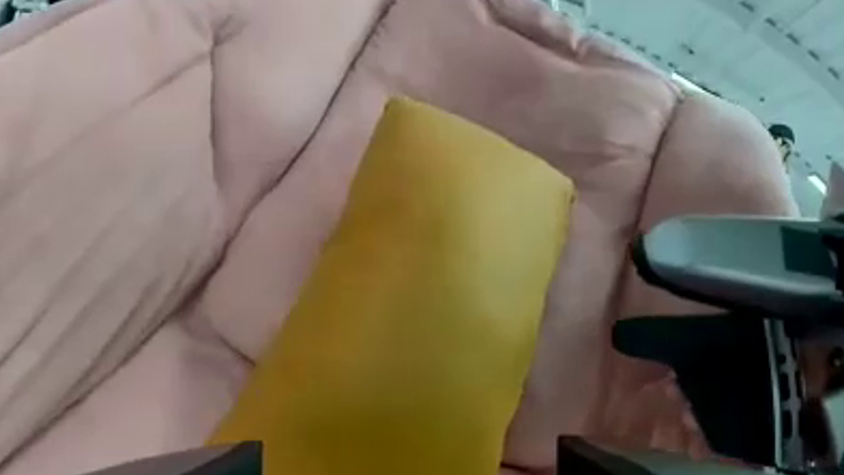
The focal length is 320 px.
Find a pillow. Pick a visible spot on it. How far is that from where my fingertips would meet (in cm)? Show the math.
Where the fingertips would meet: at (437, 434), depth ≈ 11.0 cm
Pillow: at (379, 402), depth ≈ 14.5 cm
Ahead = object depth - fingertip depth = 14.5 - 11.0 = 3.5 cm
Right of the fingertips ≈ -2.5 cm
Down from the fingertips ≈ 0.2 cm
Distance = √(ahead² + right² + down²) = √(3.5² + (-2.5)² + 0.2²) = 4.3 cm
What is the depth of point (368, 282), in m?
0.17
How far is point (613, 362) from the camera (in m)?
0.27
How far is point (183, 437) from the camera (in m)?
0.16
